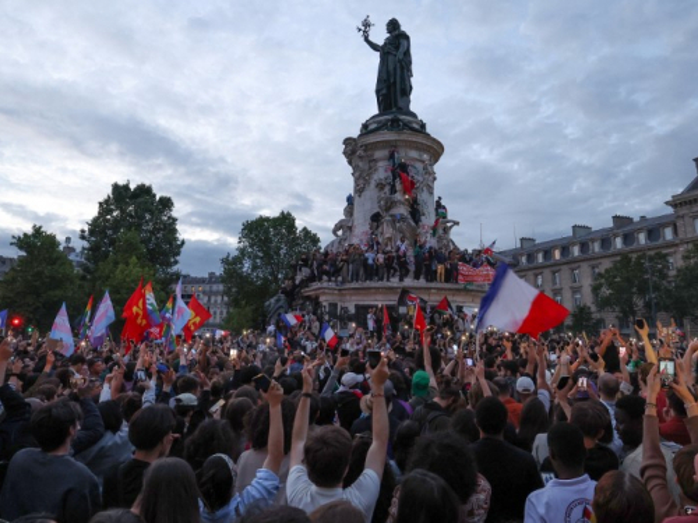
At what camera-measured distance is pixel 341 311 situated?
30490 mm

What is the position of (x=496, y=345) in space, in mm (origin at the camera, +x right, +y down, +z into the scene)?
(5677, 3216, 19593)

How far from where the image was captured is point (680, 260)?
6091 centimetres

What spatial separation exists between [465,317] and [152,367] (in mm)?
21269

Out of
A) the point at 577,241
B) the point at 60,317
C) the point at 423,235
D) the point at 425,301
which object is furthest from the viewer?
the point at 577,241

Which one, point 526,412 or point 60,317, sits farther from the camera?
point 60,317

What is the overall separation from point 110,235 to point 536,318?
5870 cm

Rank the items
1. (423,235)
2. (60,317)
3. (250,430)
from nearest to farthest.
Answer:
(250,430) < (60,317) < (423,235)

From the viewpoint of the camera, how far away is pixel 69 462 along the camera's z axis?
3.82 metres

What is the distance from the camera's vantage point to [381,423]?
139 inches

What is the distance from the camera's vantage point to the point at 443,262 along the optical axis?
31.6 metres

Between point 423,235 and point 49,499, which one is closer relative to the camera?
point 49,499

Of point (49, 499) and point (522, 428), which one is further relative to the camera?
point (522, 428)

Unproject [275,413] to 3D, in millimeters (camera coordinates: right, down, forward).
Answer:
(-511, 1078, 3722)

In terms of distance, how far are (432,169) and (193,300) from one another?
22.8 meters

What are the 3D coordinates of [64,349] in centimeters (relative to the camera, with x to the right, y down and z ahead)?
(-791, 246, 1512)

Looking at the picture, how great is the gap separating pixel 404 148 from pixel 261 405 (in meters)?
32.2

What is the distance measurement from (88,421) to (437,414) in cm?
325

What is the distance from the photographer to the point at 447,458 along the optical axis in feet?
10.5

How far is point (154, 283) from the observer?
172 feet

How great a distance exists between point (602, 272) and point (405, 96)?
41.6 metres

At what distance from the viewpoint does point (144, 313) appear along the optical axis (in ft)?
51.3

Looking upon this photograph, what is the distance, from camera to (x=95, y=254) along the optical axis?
190 feet
